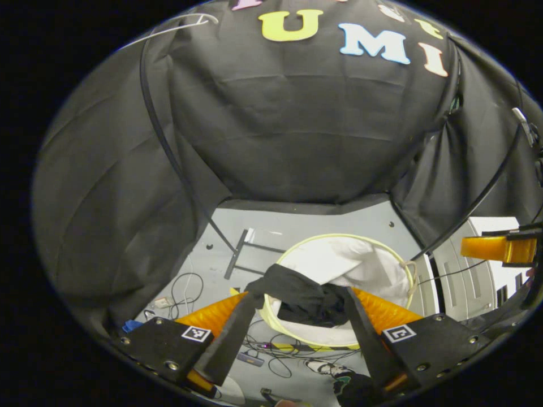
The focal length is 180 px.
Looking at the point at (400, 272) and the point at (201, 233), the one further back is the point at (201, 233).
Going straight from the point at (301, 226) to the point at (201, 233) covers 24.8 in.
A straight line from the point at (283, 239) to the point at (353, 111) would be 34.8 in long.
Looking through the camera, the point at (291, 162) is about 38.8 in away.
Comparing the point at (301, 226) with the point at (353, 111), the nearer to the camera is the point at (353, 111).
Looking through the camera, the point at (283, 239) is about 39.9 in away.
